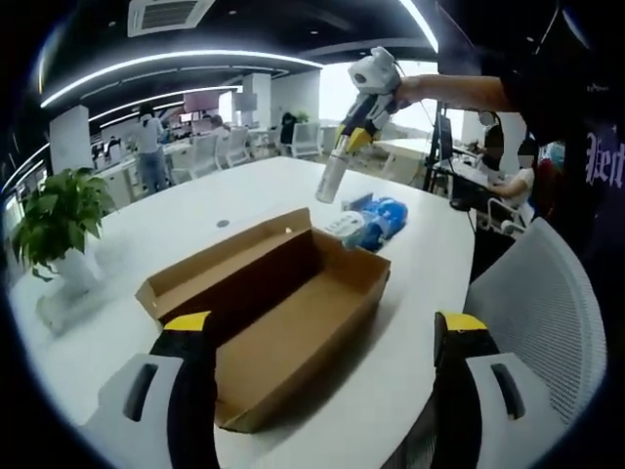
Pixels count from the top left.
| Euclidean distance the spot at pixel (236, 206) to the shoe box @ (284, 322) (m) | 0.463 |
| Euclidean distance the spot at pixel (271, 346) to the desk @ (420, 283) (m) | 0.289 |
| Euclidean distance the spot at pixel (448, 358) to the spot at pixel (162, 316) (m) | 0.271 |
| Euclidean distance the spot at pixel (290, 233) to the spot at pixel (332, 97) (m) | 5.890 |
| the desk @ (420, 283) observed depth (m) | 0.359 |
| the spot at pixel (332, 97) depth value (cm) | 499.8 |
